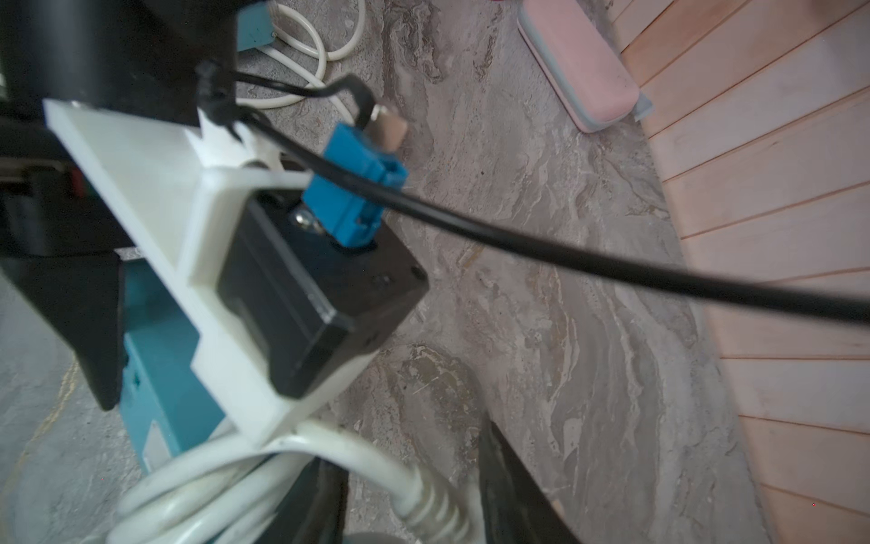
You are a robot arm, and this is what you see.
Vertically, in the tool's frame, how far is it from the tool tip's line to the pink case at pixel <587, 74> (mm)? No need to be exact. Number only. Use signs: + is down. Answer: -119
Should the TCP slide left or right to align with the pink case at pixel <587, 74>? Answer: right
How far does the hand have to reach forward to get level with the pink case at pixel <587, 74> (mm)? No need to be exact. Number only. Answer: 349
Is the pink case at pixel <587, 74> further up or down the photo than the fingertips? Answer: up
